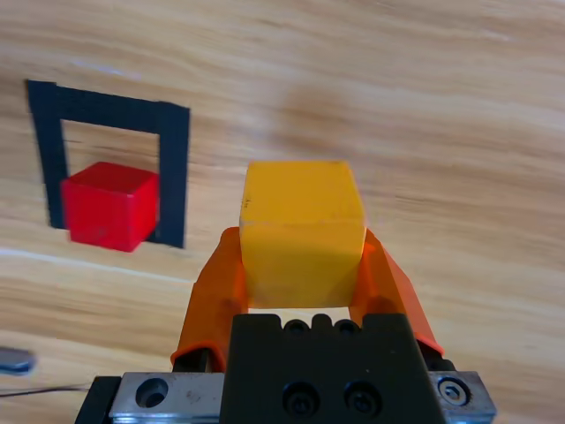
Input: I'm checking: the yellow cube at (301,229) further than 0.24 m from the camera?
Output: No.
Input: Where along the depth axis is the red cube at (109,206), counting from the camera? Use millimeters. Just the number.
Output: 197
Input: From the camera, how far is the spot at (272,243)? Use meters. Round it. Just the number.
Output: 0.11
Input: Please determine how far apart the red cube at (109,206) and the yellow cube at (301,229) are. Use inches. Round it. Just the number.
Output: 5
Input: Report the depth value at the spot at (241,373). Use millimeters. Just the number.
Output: 69
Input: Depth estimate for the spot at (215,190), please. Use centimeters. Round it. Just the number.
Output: 23
